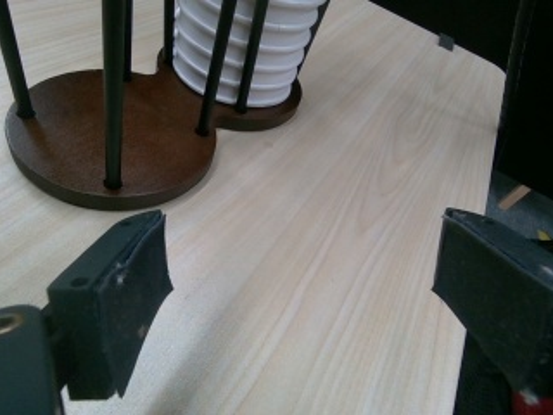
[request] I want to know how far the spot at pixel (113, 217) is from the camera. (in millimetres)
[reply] 179 mm.
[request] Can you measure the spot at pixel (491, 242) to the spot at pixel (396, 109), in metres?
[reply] 0.286 m.
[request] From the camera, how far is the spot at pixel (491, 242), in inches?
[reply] 3.1 in.
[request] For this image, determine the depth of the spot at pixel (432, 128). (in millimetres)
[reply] 338 mm.
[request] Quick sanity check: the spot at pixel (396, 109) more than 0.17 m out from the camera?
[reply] Yes.
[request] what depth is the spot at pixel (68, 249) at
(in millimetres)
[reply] 161 mm.
